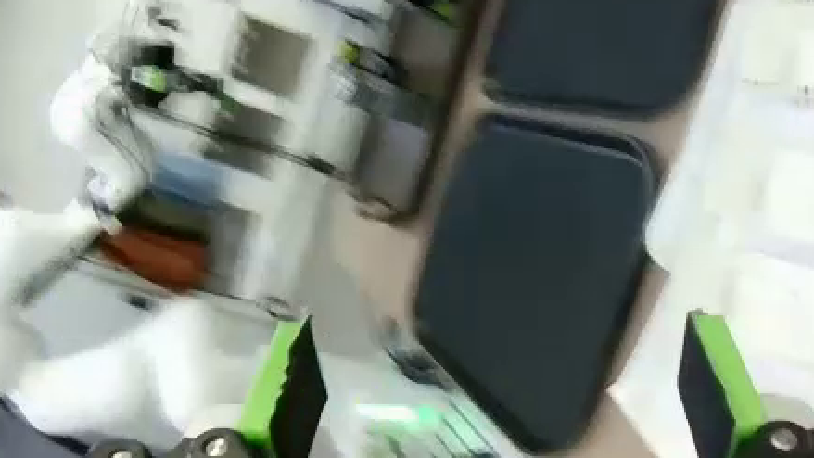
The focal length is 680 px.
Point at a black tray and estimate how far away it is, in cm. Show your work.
Position in the image: (534, 262)
Edges: (485, 411), (578, 131)
Size in pixels = √((578 − 485)² + (411 − 131)²) = 295 px
True size ≈ 25.2 cm
Distance = focal length × true size / size in pixels = 680 × 25.2 / 295 = 58.1 cm
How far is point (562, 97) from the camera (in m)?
0.578
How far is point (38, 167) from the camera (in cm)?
352.0
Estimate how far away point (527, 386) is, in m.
0.514
